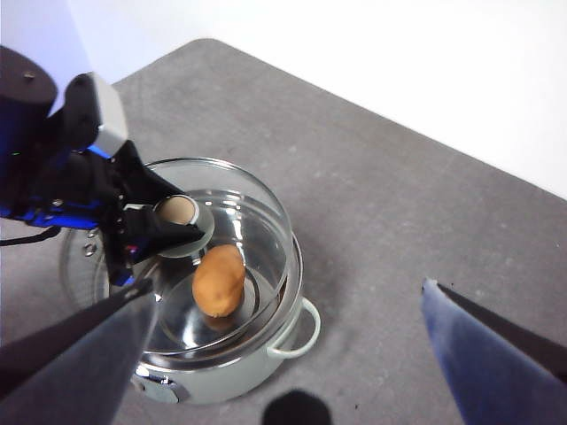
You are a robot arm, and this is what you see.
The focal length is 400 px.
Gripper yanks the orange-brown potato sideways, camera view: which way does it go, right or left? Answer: right
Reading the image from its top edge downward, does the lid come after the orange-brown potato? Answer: no
